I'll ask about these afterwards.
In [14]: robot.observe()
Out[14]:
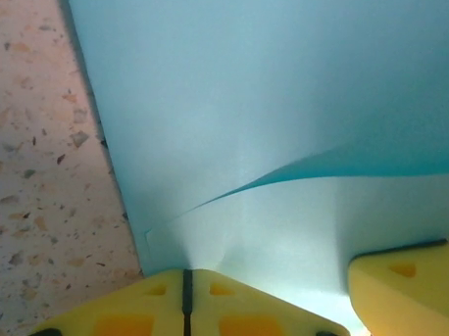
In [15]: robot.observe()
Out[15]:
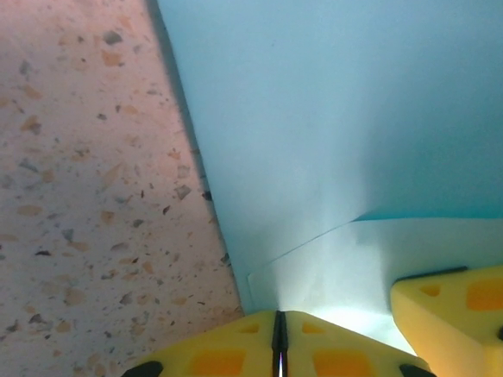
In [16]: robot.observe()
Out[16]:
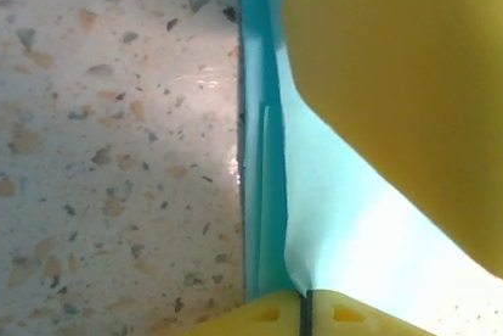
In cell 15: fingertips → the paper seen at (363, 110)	2.5 inches
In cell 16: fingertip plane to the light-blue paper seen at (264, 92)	0.3 inches
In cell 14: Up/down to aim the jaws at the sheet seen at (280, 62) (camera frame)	up
